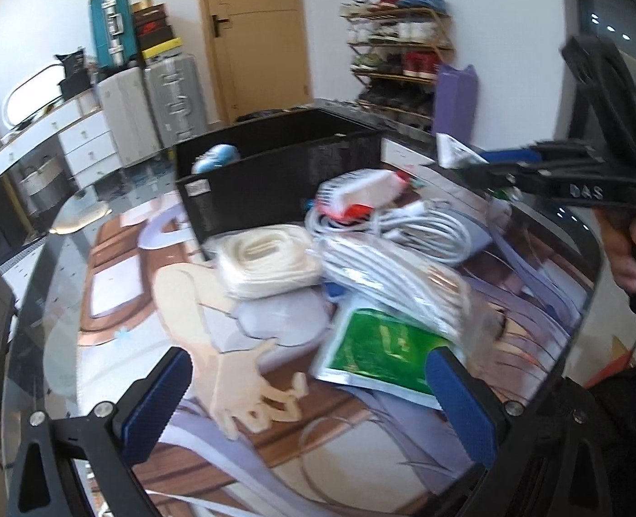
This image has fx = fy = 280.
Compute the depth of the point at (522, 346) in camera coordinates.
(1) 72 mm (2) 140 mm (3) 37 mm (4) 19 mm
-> (2)
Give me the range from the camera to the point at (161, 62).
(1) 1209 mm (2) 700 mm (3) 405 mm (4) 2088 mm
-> (1)
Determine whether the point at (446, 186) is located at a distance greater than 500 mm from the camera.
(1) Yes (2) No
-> (2)
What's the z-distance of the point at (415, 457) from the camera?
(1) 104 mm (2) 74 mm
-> (1)
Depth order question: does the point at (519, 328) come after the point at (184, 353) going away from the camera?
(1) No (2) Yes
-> (2)
